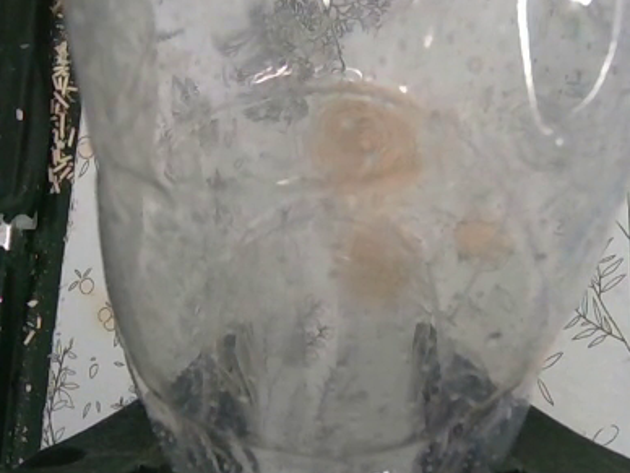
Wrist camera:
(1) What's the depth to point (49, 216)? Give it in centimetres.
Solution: 25.9 centimetres
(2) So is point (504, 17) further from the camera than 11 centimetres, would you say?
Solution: yes
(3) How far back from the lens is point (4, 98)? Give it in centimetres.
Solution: 25.5 centimetres
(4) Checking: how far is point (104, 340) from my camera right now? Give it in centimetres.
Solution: 23.3 centimetres
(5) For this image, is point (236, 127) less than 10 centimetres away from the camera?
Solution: no
